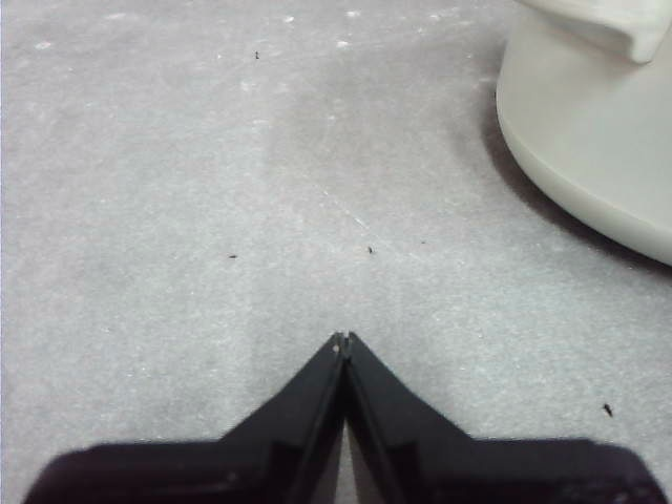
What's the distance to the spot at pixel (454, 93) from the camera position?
36 centimeters.
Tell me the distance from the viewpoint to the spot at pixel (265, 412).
9 centimeters.
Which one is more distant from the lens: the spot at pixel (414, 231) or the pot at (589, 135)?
The spot at pixel (414, 231).
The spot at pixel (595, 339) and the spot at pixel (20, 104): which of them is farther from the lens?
The spot at pixel (20, 104).
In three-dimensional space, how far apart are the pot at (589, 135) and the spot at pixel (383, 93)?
19 centimeters.
